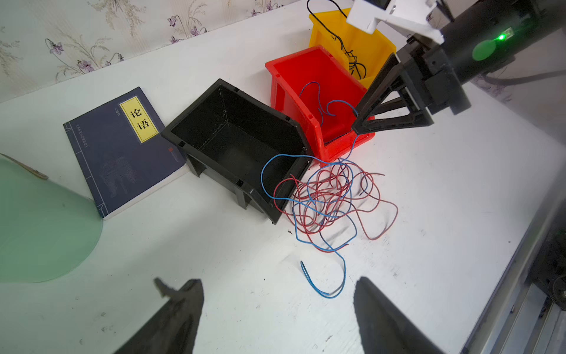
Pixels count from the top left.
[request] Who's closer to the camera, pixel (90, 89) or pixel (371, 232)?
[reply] pixel (371, 232)
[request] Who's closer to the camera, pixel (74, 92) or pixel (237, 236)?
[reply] pixel (237, 236)
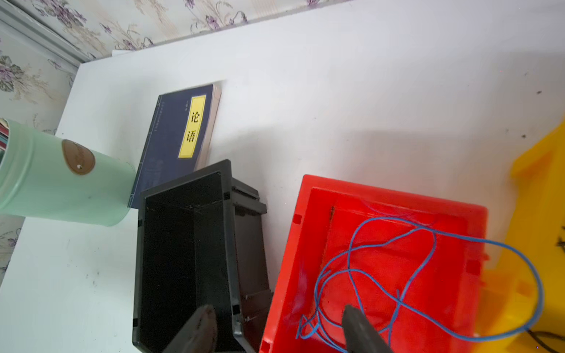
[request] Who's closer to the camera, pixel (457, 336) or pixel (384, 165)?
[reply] pixel (457, 336)
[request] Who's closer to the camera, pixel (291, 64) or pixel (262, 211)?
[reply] pixel (262, 211)
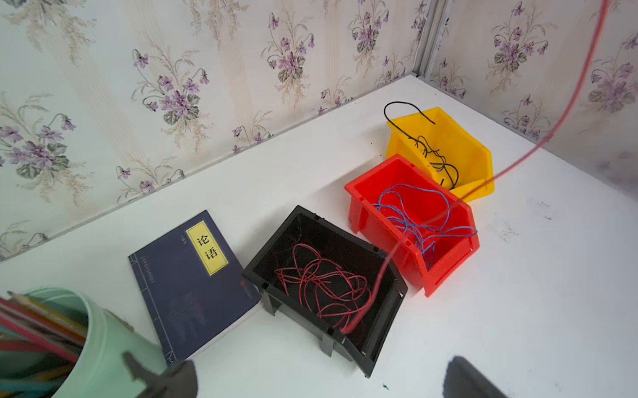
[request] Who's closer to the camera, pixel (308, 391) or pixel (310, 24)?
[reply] pixel (308, 391)
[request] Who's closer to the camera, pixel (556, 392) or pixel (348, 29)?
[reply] pixel (556, 392)
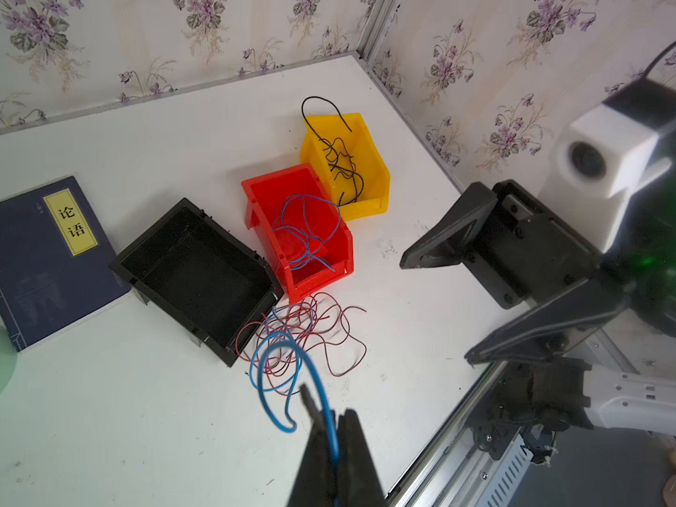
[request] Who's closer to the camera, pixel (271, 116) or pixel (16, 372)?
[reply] pixel (16, 372)
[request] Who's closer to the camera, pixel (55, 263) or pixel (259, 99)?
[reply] pixel (55, 263)
